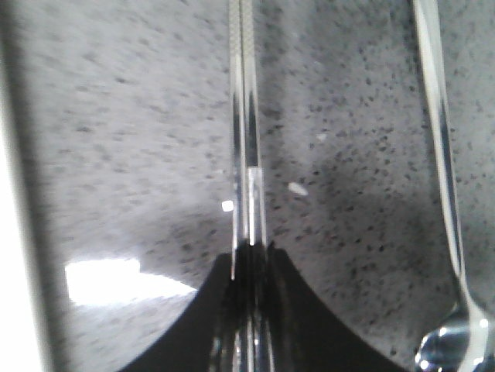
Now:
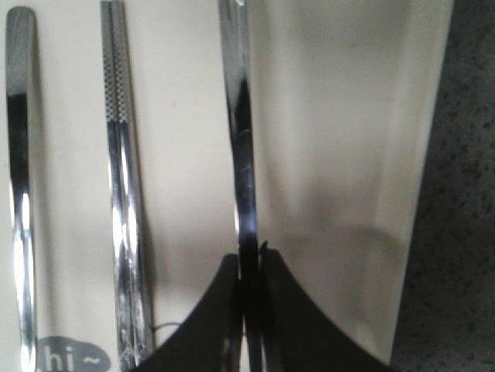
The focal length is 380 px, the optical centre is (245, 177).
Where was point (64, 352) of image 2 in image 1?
out of view
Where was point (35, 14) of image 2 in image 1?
out of view
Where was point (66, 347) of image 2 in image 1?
out of view
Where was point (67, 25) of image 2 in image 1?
out of view
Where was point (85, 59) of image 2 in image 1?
out of view
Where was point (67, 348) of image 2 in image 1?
out of view
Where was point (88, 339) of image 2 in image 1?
out of view
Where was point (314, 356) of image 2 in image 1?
on the gripper
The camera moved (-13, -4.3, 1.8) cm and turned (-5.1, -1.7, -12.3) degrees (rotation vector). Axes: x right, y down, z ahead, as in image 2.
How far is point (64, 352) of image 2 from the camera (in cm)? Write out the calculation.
Same point in image 1: out of view, so can't triangulate
Depth ≈ 14.7 cm
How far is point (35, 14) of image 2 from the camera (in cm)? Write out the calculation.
Same point in image 1: out of view, so can't triangulate
Depth ≈ 13.3 cm
